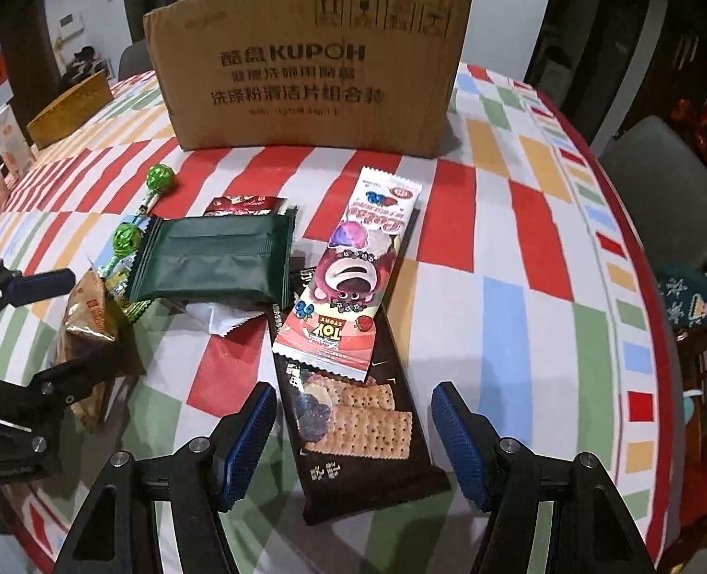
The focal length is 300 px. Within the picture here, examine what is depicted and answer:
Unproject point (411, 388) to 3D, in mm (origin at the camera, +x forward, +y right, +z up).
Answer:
(132, 27, -47)

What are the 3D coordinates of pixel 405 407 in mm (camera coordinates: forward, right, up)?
(114, 22, -49)

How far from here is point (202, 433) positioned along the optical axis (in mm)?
115

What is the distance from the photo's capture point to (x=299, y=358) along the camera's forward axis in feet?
0.380

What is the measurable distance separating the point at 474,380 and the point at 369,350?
0.061 meters

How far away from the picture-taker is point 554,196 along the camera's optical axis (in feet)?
0.722

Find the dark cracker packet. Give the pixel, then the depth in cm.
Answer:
(350, 407), 11.2 cm

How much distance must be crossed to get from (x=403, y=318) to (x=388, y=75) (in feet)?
0.532

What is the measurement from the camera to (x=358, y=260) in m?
0.136

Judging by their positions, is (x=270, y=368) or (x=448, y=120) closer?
(x=270, y=368)

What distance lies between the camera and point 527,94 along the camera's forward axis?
397mm

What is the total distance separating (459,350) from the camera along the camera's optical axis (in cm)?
14.2

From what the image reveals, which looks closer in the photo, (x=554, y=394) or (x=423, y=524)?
(x=423, y=524)

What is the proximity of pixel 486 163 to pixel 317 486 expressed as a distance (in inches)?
10.70

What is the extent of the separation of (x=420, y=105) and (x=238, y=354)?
20.2 centimetres

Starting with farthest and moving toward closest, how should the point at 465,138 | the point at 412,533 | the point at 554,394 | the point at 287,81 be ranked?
the point at 465,138, the point at 287,81, the point at 554,394, the point at 412,533

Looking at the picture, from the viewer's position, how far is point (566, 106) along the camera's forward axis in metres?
2.152

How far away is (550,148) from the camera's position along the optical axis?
274 mm
